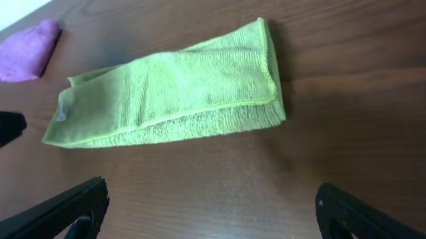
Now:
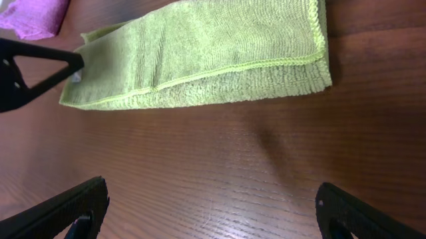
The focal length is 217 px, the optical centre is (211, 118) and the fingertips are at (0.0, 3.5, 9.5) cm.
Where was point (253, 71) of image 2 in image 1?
[223, 110]
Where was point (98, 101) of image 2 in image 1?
[83, 140]
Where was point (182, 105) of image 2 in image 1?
[165, 141]
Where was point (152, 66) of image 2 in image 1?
[137, 107]
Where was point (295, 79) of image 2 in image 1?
[257, 116]
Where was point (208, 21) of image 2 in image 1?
[184, 70]
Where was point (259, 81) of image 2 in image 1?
[229, 118]
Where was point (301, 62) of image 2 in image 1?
[261, 102]
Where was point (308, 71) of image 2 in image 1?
[266, 109]
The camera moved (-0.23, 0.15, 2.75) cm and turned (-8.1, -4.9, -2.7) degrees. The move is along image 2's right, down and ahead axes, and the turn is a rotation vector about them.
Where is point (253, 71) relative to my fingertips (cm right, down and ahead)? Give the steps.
Match in image 1: (223, 110)
Lens distortion: small, but there's too little parallax to triangulate reliably
Depth by eye ≈ 15.4 cm
Right of the camera = (x − centre x) × depth / focal length = (253 − 211) × 15.4 / 217 = 3.0 cm
Down from the camera = (y − centre y) × depth / focal length = (71 − 118) × 15.4 / 217 = -3.3 cm
From the fingertips = (right, down, depth) − fingertips = (3.0, -3.3, 15.4) − (0.0, 3.5, 9.5) = (3.0, -6.8, 5.9) cm
Would the fingertips close on that exact spot? no
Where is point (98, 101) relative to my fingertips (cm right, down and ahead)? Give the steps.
Match in image 1: (83, 140)
Lens distortion: small
With the camera's turn undone = (83, 140) rotated by (8.1, 4.9, 2.7) degrees = (107, 104)
Disparity in x = 107 − 98 = 9 px, too small to triangulate
Depth by eye ≈ 24.4 cm
Right of the camera = (x − centre x) × depth / focal length = (98 − 211) × 24.4 / 217 = -12.7 cm
Down from the camera = (y − centre y) × depth / focal length = (101 − 118) × 24.4 / 217 = -1.9 cm
From the fingertips = (right, down, depth) − fingertips = (-12.7, -1.9, 24.4) − (0.0, 3.5, 9.5) = (-12.7, -5.4, 14.9) cm
Would the fingertips close on that exact spot? no
